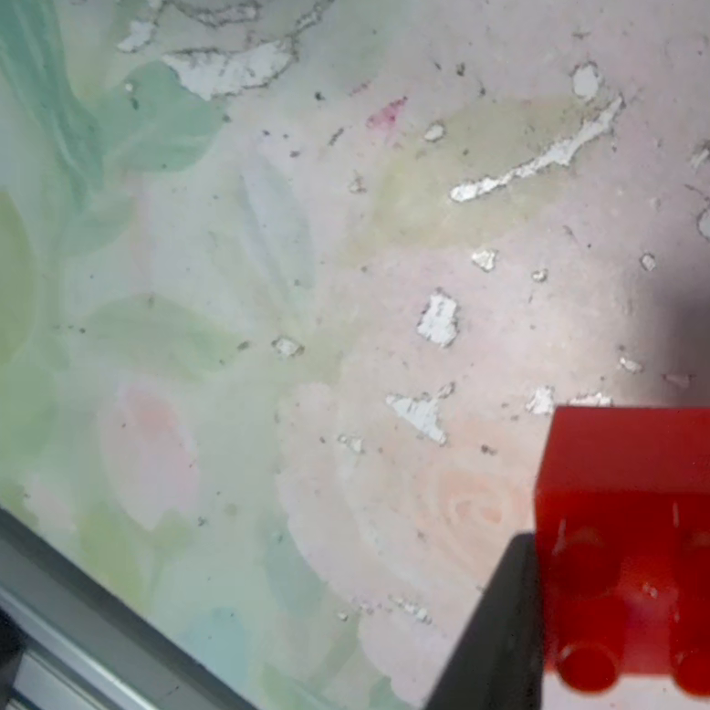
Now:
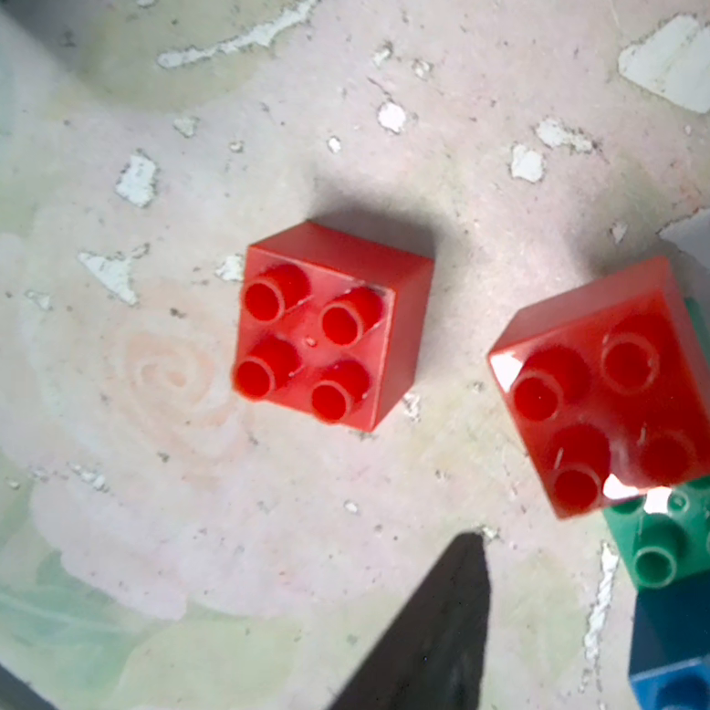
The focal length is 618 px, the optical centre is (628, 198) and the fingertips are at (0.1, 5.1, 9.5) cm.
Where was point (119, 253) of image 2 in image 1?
[425, 394]
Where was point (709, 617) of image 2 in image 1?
out of view
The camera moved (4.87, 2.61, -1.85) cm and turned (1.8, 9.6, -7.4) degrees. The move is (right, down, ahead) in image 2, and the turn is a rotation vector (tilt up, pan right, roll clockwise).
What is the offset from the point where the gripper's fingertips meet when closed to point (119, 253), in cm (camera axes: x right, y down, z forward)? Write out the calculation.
Match in image 1: (425, 394)
Lens distortion: small
Without the rotation = (425, 394) rotated by (-1.8, -9.6, 7.4) degrees = (272, 394)
Disparity in x = 272 - 119 = 153 px
Pixels from centre = 272 - 628 = -356 px
Depth = (focal length * move right - pixels from centre * move ahead) / disparity = (618 * 4.87 - (-356) * (-1.85)) / 153 = (3009.66 - 658.6) / 153 = 2351.06 / 153 = 15.4 cm
Right of the camera = (x - centre x) * depth / focal length = (119 - 628) * 15.4 / 618 = -12.7 cm
Down from the camera = (y - centre y) * depth / focal length = (253 - 198) * 15.4 / 618 = 1.4 cm
Offset = (right, down, depth) - fingertips = (-12.7, 1.4, 15.4) - (0.1, 5.1, 9.5) = (-12.8, -3.7, 5.9) cm
Between the fingers? no
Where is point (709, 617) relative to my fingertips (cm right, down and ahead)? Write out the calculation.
Match in image 1: out of view, so can't triangulate
Depth by eye ~ 11.9 cm
Right of the camera ~ 1.5 cm
Down from the camera ~ 7.5 cm
Offset = (right, down, depth) - fingertips = (1.5, 7.5, 11.9) - (0.1, 5.1, 9.5) = (1.4, 2.4, 2.4) cm
Between the fingers? no
